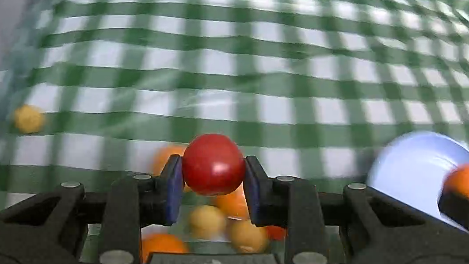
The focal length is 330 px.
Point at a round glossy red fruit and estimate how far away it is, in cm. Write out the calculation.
Position in the image: (213, 162)
Edge pixels: (213, 133), (213, 195)
Apparent size = 195 − 133 = 62 px
Real size ≈ 2.8 cm
Distance = focal length × real size / apparent size = 330 × 2.8 / 62 = 14.9 cm
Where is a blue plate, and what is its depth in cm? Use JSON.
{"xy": [409, 170], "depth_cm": 29.2}
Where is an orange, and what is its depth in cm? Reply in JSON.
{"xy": [163, 242], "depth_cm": 21.2}
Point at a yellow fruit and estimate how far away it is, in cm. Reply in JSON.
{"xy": [28, 119], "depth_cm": 26.6}
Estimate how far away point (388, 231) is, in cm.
6.4
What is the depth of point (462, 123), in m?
0.344
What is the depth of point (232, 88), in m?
0.339
